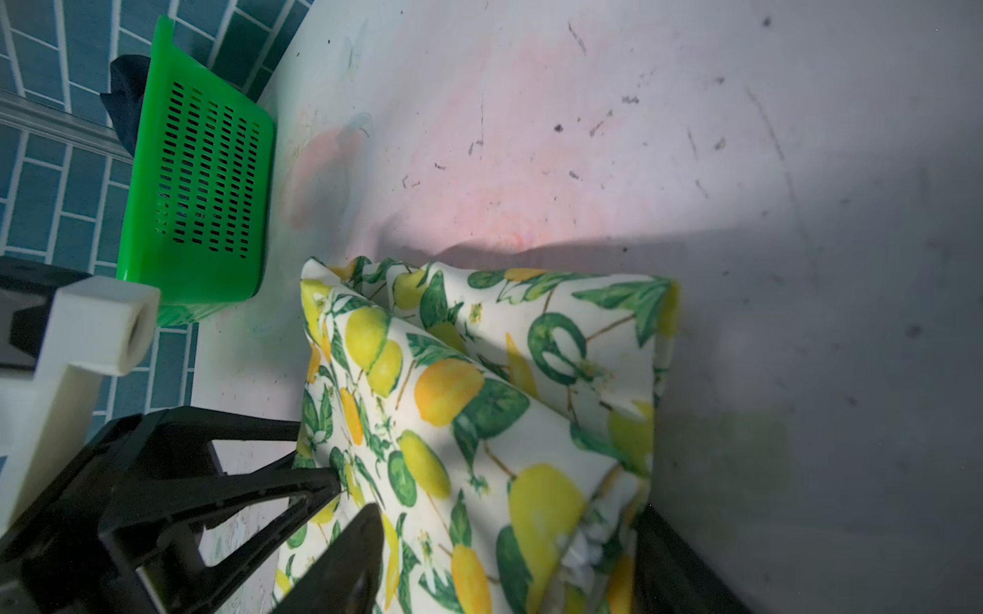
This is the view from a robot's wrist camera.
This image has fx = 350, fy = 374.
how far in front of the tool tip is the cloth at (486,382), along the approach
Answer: 11 millimetres.
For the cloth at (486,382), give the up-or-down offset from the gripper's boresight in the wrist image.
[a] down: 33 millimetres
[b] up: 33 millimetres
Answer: [b]
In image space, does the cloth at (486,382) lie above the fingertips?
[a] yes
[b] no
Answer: [a]
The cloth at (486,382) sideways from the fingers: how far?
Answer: Left: 3 millimetres.
